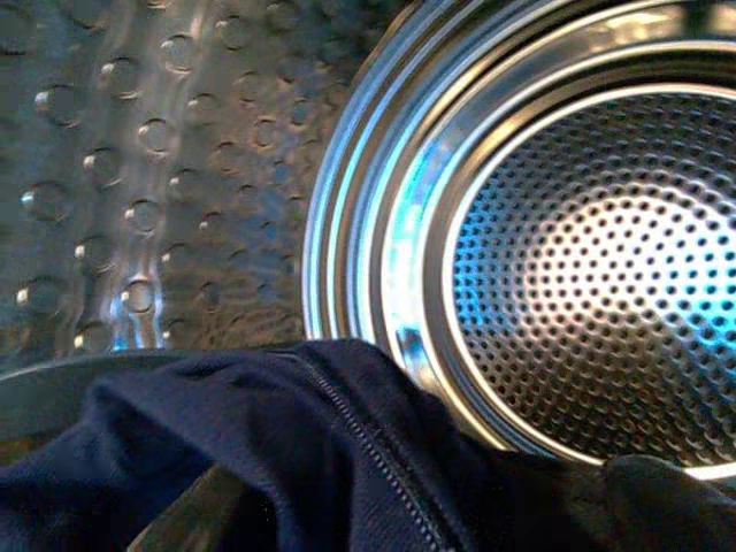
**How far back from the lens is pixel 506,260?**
Maybe 0.452 metres.

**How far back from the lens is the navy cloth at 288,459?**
Maybe 0.070 metres.

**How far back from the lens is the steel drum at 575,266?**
Maybe 0.423 metres.

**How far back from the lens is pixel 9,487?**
Maybe 0.094 metres.

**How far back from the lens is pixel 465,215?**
Maybe 0.467 metres.

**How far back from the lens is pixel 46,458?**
Maybe 0.094 metres.

